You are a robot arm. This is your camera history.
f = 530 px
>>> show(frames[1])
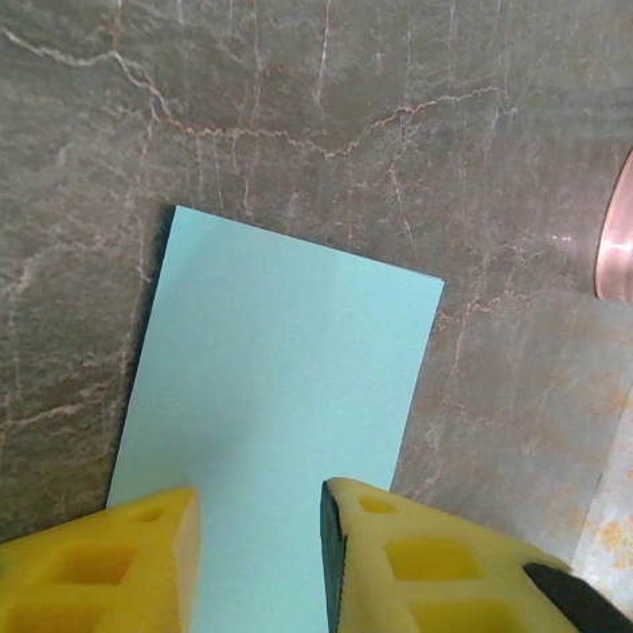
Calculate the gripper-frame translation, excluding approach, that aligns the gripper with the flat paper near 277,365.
right 0.4cm, up 1.7cm

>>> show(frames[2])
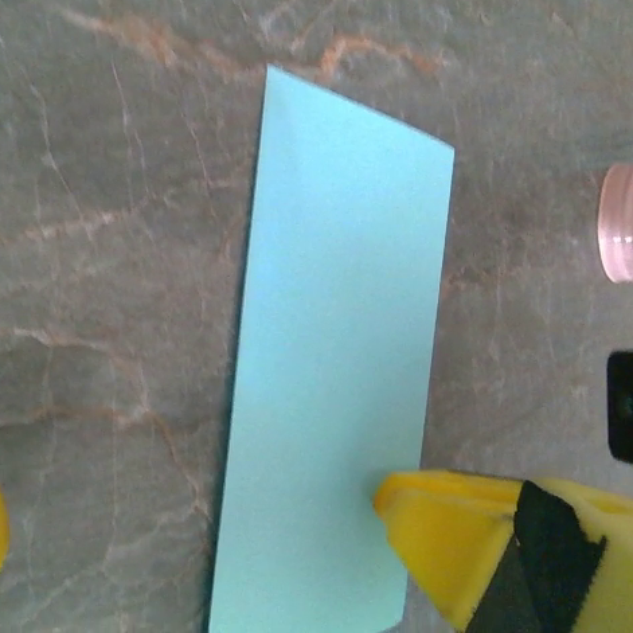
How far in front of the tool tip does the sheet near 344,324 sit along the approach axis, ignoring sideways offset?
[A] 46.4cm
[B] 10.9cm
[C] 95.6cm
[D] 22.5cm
[B] 10.9cm

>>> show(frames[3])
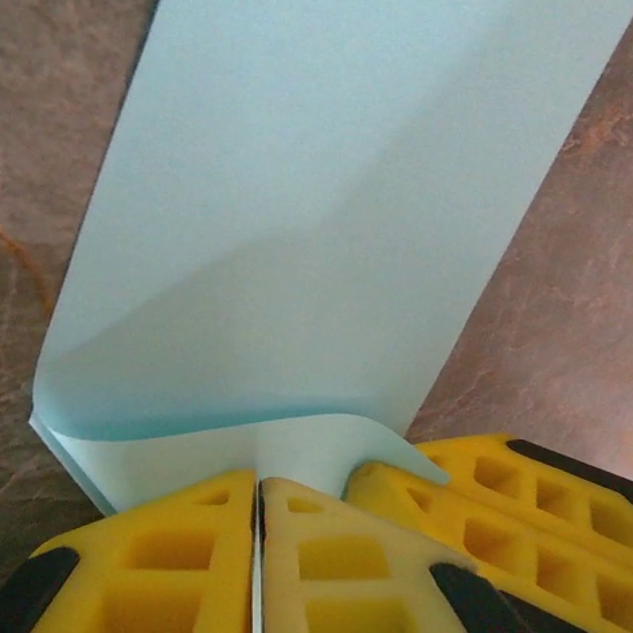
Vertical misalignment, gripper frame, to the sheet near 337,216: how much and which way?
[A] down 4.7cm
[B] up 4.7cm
[B] up 4.7cm

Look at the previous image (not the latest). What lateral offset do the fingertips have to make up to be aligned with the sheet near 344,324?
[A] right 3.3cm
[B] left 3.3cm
[A] right 3.3cm

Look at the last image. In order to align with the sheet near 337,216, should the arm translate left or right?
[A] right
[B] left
[A] right

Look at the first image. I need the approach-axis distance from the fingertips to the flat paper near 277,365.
2.0cm

